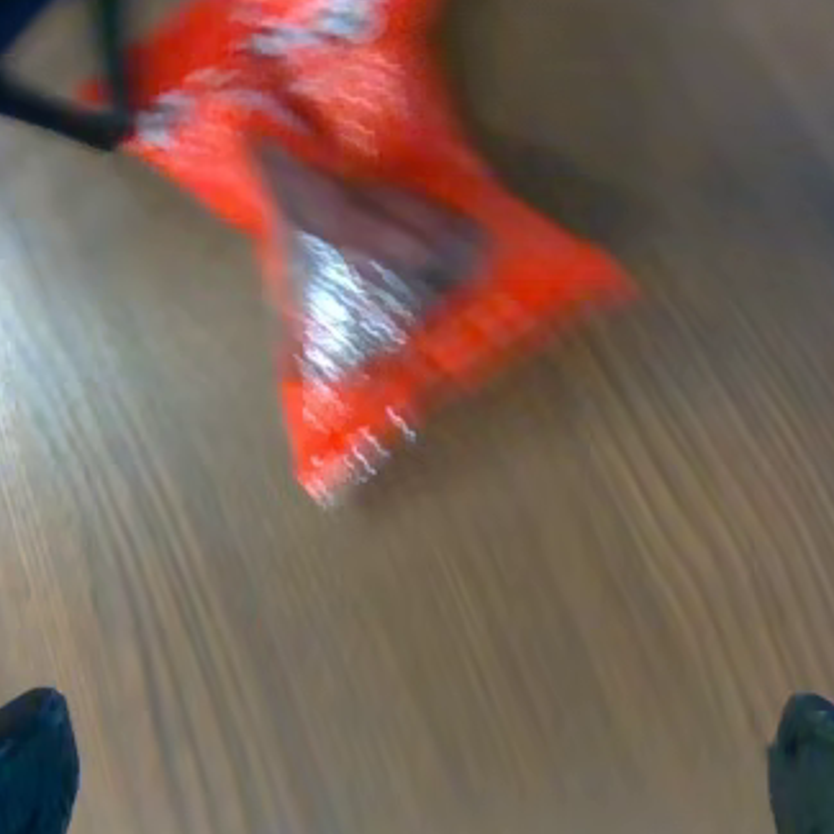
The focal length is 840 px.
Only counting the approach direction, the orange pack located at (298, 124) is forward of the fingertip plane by 20.0 centimetres.
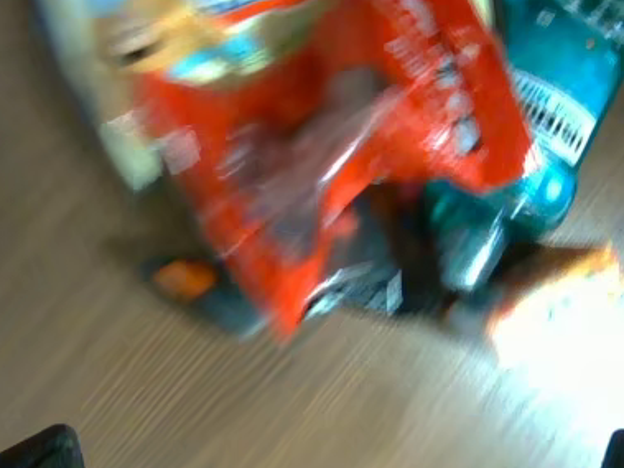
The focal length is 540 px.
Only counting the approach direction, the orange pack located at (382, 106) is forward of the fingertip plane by 15.0 centimetres.
